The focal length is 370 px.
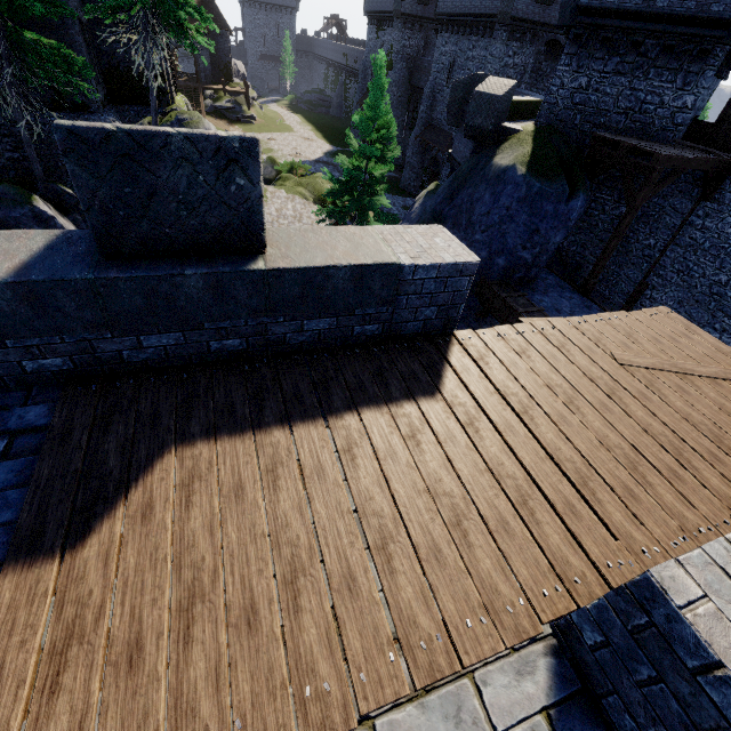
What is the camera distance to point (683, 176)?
13.9 meters

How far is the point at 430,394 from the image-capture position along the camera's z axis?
3.81 meters

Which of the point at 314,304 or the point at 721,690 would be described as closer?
the point at 721,690

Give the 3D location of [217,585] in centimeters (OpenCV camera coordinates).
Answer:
(-94, 139, 231)

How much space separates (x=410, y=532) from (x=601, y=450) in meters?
2.15

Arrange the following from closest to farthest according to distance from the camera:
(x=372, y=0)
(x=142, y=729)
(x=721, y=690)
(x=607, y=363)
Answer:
(x=721, y=690), (x=142, y=729), (x=607, y=363), (x=372, y=0)

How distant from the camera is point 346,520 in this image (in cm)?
272

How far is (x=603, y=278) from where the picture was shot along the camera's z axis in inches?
683

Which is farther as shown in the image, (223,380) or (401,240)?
(401,240)

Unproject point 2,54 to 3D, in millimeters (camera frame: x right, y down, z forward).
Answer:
(-13596, -11669, 13703)

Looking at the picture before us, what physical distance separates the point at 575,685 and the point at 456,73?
40.7 m

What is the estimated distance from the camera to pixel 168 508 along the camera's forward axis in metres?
2.62

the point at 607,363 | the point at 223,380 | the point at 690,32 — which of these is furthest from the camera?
the point at 690,32

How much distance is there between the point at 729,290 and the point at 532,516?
1591 centimetres

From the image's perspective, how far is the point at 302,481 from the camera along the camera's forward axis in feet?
9.73

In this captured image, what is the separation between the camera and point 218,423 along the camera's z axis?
3.22 m

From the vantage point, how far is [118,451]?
2.91 meters

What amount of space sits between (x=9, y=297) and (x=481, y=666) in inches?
164

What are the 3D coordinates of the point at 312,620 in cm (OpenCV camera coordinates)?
(-32, 156, 224)

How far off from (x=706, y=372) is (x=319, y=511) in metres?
5.18

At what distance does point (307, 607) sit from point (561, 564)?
1.83 metres

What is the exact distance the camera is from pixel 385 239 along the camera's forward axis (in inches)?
164

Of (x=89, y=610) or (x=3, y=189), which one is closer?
(x=89, y=610)
